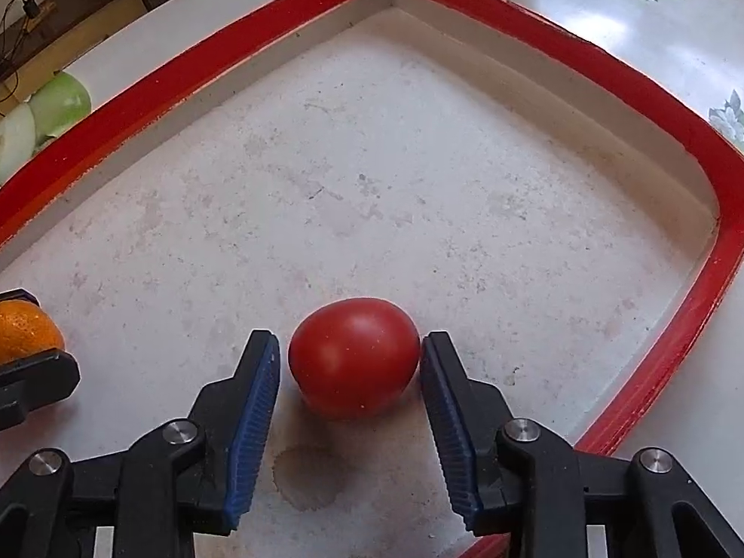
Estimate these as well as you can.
If the red tomato near (353, 357) were shoved straight away from the green fruit near (59, 105), which way would it slide in the camera's view, right or left? -> right
After turning the image a quarter turn counterclockwise, would the orange near (13, 329) sit above or below the red tomato near (353, 357)? -> below
Considering only the green fruit near (59, 105) and the orange near (13, 329), is the orange near (13, 329) in the background or the foreground? -> the foreground
If the green fruit near (59, 105) is ranked as more distant from the camera than the red tomato near (353, 357), is that ranking wrong or correct? -> correct
In a top-to-bottom list of what's in the photo, would the red tomato near (353, 357) be placed after the green fruit near (59, 105)? -> yes
